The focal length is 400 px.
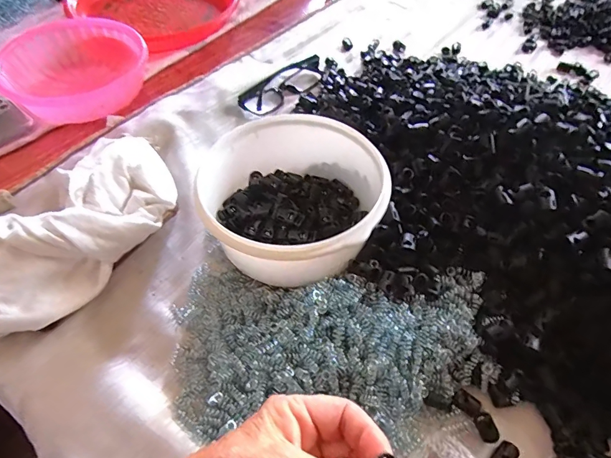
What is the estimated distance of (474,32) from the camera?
64.0cm

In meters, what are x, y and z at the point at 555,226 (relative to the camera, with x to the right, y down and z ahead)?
(0.204, -0.002, 0.325)

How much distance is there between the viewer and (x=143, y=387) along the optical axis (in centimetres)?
30.9

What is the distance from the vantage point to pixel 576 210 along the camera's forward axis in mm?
320

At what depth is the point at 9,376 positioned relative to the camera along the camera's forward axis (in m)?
0.32

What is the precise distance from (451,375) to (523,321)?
7.0 centimetres

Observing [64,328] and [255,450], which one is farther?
[64,328]

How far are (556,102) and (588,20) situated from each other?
1.333 ft

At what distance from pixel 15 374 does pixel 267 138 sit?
294 millimetres

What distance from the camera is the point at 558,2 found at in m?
0.69

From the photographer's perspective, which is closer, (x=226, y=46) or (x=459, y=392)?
(x=459, y=392)

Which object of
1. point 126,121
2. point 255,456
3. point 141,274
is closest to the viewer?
point 255,456

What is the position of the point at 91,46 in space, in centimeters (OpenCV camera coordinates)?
(-32.0, -27.4, 59.6)

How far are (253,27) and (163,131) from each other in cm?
29.9

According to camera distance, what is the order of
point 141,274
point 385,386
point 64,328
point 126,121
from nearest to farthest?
point 385,386 < point 64,328 < point 141,274 < point 126,121

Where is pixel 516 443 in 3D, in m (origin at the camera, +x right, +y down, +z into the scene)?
(0.157, 0.160, 0.297)

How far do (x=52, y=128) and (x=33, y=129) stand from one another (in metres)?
0.02

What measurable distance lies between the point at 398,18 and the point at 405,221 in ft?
1.52

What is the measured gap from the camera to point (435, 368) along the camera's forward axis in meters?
0.31

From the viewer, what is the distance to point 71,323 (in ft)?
1.11

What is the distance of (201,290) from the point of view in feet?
1.18

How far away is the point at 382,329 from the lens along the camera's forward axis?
0.31m
